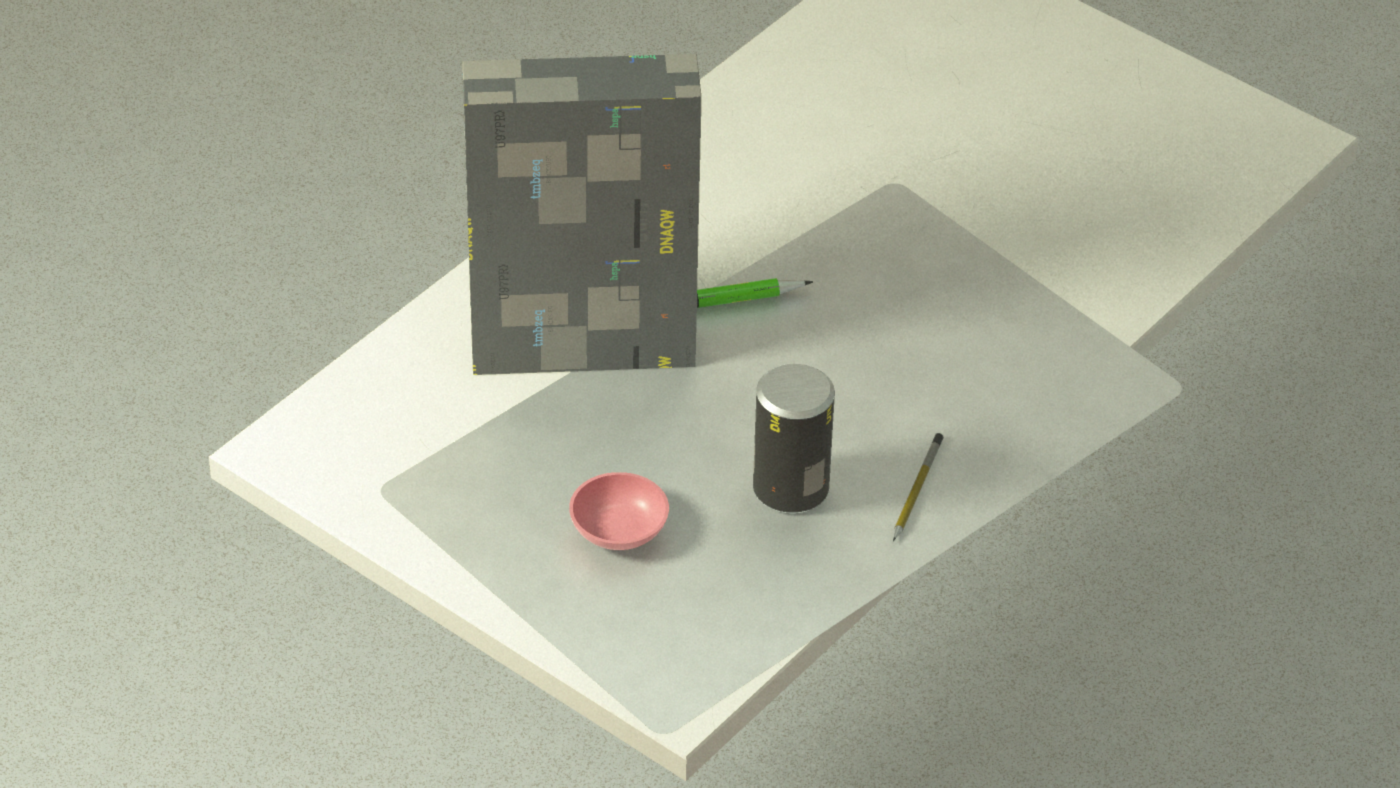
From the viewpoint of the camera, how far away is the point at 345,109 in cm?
476.2

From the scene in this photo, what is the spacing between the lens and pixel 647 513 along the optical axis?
329.2 centimetres

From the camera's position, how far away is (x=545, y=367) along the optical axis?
341.9 cm

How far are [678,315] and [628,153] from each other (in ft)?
0.637

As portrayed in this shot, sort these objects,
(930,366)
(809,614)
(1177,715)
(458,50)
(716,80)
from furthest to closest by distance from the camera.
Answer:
(458,50) → (1177,715) → (716,80) → (930,366) → (809,614)

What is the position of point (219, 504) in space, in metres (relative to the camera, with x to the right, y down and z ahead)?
(-0.532, 0.122, 4.270)

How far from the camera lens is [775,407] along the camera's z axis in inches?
126.91

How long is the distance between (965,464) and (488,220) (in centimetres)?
46.5

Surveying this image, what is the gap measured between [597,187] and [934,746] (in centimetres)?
99.2

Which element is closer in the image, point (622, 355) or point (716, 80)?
point (622, 355)

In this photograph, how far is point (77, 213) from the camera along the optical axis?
15.139 feet

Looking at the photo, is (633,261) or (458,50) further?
(458,50)

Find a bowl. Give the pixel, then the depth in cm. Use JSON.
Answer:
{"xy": [619, 510], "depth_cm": 329.8}

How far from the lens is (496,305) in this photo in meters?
3.363

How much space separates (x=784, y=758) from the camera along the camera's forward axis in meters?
4.020

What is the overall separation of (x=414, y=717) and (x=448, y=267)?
70.4 centimetres

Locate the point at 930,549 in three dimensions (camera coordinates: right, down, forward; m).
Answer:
(0.196, 0.132, 3.277)

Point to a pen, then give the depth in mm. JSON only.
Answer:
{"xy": [918, 484], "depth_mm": 3321}

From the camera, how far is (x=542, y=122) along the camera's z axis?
3.222 m
